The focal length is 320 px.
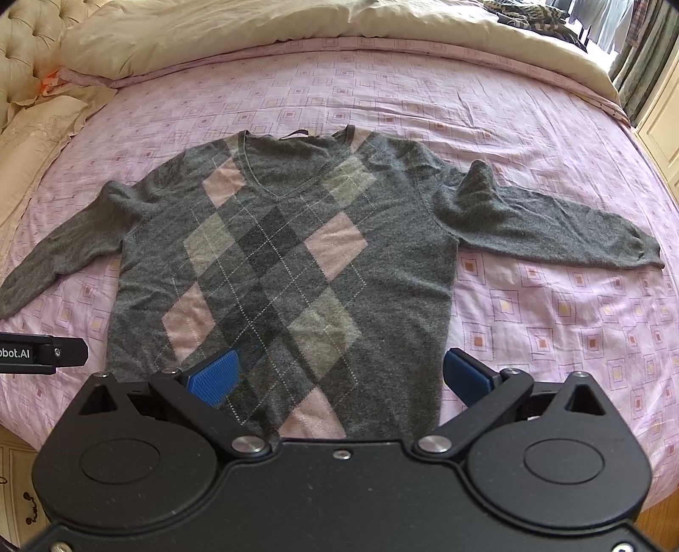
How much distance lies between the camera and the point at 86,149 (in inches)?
18.52

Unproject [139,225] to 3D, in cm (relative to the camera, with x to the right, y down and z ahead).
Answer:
(-26.7, -7.1, 35.0)

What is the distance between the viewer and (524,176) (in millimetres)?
396

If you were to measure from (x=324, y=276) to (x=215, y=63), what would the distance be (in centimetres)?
65.3

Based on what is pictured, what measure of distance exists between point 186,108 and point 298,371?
53.4 cm

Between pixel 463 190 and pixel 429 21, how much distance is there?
1.669 feet

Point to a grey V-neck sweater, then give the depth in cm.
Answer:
(394, 263), 32.4 cm

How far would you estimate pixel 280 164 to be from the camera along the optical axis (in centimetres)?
39.6

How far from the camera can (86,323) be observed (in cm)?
29.7

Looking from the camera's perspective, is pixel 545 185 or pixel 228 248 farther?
pixel 545 185

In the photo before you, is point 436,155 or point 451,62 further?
point 451,62

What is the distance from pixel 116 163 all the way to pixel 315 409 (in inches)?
20.58

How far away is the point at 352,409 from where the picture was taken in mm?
266

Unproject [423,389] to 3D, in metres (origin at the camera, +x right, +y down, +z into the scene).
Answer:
(0.071, 0.097, 0.266)

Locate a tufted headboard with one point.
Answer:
[30,38]

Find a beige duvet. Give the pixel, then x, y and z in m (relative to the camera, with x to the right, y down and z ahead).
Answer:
(296,30), at (-0.107, -0.566, 0.552)

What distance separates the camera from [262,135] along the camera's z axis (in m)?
0.432

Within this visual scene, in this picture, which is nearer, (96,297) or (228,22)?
(96,297)

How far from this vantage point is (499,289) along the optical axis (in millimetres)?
318

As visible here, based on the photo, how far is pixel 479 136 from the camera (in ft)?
1.410

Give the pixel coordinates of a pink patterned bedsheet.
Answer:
(551,314)
